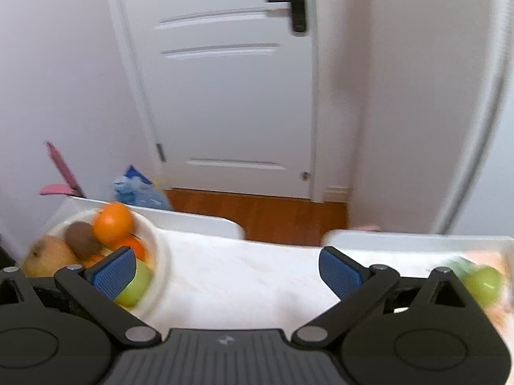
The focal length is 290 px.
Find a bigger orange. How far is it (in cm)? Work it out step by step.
Position in the image: (113, 223)
Opposite edges: (104, 207), (120, 239)
Size in pixels = √((120 - 104)² + (239 - 207)²) = 36 px
True size ≈ 4.4 cm
Distance from the camera = focal length · true size / size in pixels = 290 · 4.4 / 36 = 35.4 cm
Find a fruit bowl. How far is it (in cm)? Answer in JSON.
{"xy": [157, 258], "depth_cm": 33.2}
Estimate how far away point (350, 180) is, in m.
1.31
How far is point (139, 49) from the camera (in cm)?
115.2
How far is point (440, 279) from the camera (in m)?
0.07
